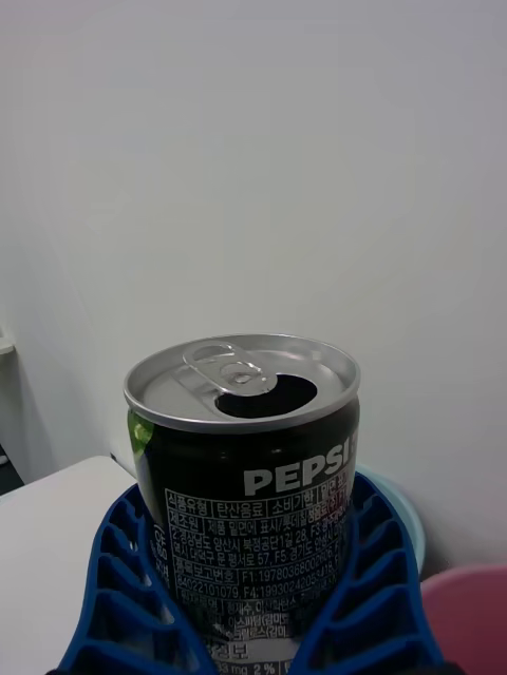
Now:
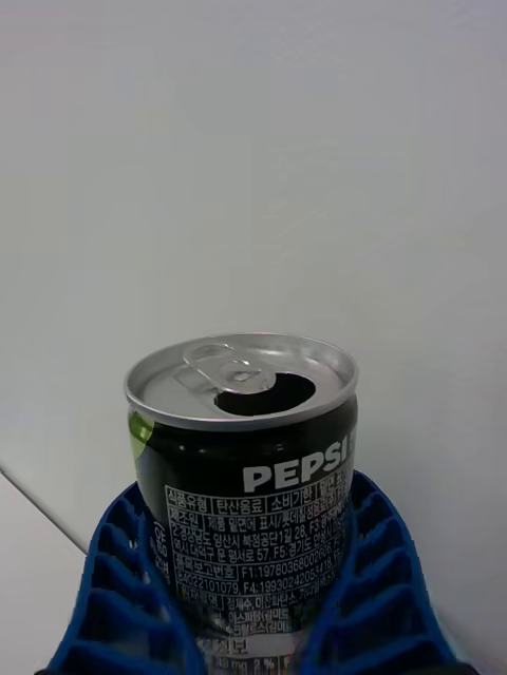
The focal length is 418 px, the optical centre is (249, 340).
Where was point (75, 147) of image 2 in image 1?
[183, 224]
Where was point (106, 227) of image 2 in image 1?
[201, 269]
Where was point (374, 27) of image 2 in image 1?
[326, 158]
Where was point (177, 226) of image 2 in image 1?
[241, 264]
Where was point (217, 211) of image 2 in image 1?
[262, 253]
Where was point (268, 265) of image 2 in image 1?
[291, 281]
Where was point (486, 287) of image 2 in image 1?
[394, 279]
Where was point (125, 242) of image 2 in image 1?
[212, 277]
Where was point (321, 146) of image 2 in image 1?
[310, 214]
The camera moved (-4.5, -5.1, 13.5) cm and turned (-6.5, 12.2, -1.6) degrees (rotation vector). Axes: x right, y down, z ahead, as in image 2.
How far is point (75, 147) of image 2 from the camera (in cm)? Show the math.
In image 1: (183, 224)
Lens distortion: small
With the camera's turn undone = (183, 224) rotated by (6.5, -12.2, 1.6) degrees = (87, 159)
Parallax in x = 87 - 75 = 12 px
Pixels from centre = 87 - 249 = -162 px
Depth = (focal length * move right - pixels from centre * move ahead) / parallax = (418 * (-4.5) - (-162) * 13.5) / 12 = (-1881 - (-2187)) / 12 = 306 / 12 = 25.5 cm
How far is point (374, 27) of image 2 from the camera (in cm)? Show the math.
In image 1: (326, 158)
Lens distortion: too large to triangulate
Estimated depth ~ 13.7 cm
